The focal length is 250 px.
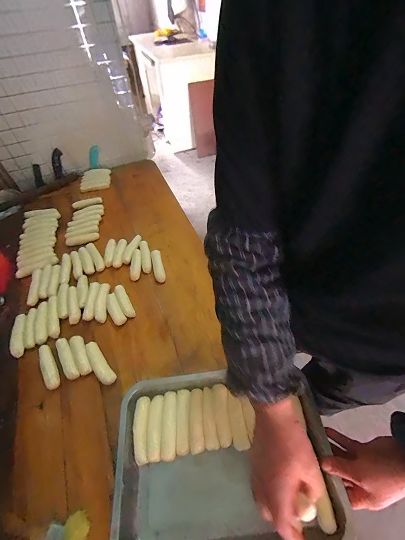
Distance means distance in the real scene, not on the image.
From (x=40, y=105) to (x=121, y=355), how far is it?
36.87 inches

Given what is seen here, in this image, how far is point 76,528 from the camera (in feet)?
1.276

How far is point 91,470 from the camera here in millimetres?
513

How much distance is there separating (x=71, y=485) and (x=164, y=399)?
0.244 m

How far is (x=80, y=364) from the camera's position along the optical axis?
54.8cm

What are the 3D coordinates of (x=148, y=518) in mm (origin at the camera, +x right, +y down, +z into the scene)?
(-85, 395, 400)

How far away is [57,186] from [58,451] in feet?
3.200

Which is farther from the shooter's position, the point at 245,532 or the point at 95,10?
the point at 95,10

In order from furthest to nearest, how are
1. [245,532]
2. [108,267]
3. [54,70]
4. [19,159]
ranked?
1. [19,159]
2. [54,70]
3. [108,267]
4. [245,532]

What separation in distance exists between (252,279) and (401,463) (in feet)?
0.956

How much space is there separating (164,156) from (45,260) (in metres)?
2.238

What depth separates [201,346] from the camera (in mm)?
578

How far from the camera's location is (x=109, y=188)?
3.416ft

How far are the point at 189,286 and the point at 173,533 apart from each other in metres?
0.462

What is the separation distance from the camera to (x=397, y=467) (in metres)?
0.313

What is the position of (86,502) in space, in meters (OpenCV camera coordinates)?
(-0.218, 0.437, 0.474)

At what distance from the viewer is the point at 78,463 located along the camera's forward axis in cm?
51.4

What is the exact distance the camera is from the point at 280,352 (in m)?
0.330

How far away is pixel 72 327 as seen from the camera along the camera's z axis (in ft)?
1.998

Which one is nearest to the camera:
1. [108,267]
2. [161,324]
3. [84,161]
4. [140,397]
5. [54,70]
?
[140,397]

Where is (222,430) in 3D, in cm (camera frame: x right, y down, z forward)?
(3.6, 28.4, 44.5)

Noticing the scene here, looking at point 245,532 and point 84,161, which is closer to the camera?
point 245,532
